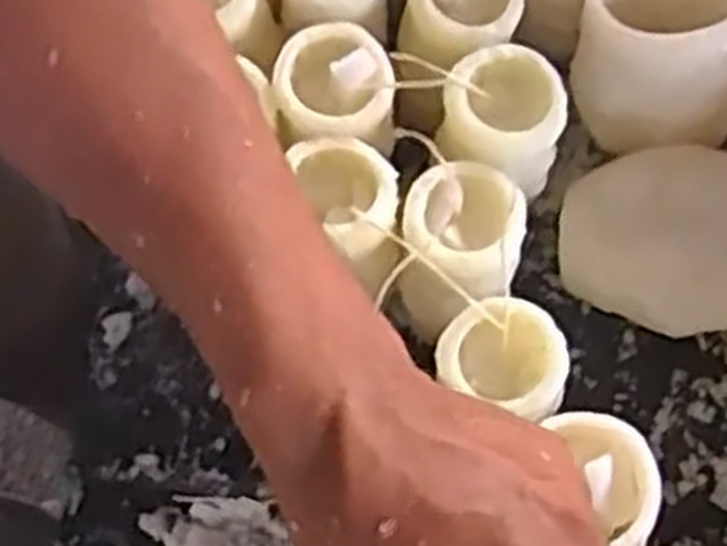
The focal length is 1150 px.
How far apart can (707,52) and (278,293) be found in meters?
0.25

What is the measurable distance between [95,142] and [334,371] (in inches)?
3.68

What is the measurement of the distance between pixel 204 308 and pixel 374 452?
0.213ft

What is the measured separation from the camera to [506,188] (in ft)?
1.60

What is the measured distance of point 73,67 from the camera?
13.36 inches

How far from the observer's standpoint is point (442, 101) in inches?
19.39

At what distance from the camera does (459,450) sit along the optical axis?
348 mm

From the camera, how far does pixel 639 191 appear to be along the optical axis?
517 millimetres

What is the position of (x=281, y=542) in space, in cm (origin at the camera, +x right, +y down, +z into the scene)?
(-3.9, 12.7, 54.7)

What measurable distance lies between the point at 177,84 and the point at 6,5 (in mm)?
48

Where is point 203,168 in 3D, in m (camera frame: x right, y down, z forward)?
(-0.045, -0.030, 0.344)

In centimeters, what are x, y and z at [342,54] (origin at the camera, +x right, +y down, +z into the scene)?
(-0.8, -9.3, 50.8)

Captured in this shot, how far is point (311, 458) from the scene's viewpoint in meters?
0.34

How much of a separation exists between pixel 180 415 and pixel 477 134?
0.20 m

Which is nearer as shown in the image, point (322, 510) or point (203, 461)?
point (322, 510)

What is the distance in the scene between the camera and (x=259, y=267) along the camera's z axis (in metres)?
0.34

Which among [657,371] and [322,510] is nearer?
[322,510]

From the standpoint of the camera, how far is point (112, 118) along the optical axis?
34.1cm

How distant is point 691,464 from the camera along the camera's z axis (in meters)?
0.55

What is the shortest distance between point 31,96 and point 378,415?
0.438 feet

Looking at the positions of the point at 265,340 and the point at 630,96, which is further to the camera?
the point at 630,96
